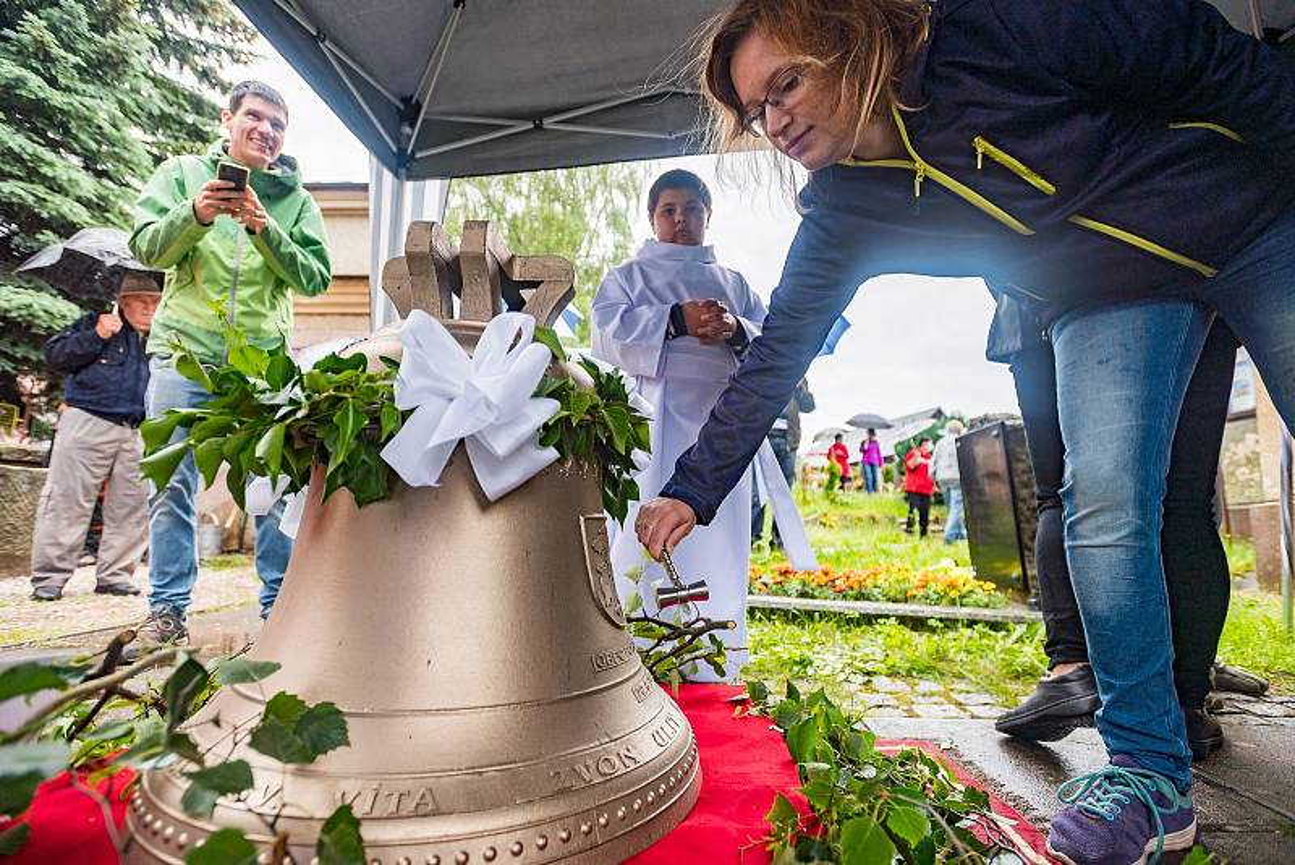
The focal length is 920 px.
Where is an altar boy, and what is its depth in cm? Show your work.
Location: (683, 384)
Edge pixels: (664, 175), (703, 681)
Span in pixels = sqrt((703 - 664)^2 + (681 - 175)^2) = 508 px
Physical span: about 152.9 cm
Depth = focal length * physical span / span in pixels = 920 * 152.9 / 508 = 276.9 cm
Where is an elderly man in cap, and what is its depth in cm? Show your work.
Location: (99, 446)
Edge pixels: (57, 598), (125, 271)
Span in pixels = sqrt((125 - 57)^2 + (598 - 271)^2) = 334 px
Physical span: about 169.4 cm
Depth = focal length * physical span / span in pixels = 920 * 169.4 / 334 = 466.6 cm
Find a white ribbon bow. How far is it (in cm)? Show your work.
Location: (471, 404)
Edge pixels: (486, 496), (491, 319)
Span in pixels = sqrt((491 - 486)^2 + (496 - 319)^2) = 177 px
Physical span: about 23.1 cm
Depth = focal length * physical span / span in pixels = 920 * 23.1 / 177 = 120.1 cm
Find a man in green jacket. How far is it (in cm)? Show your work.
Location: (229, 281)
Edge pixels: (180, 640), (253, 81)
Span in pixels = sqrt((253 - 180)^2 + (640 - 81)^2) = 564 px
Physical span: about 165.6 cm
Depth = focal length * physical span / span in pixels = 920 * 165.6 / 564 = 270.1 cm
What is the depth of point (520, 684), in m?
1.220
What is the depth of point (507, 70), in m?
3.786
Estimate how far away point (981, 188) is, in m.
1.544
